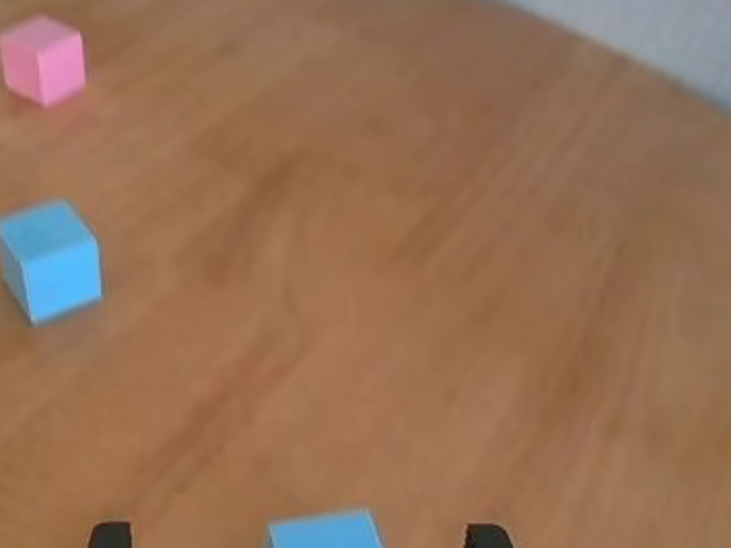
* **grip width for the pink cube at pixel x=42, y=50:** 4 centimeters
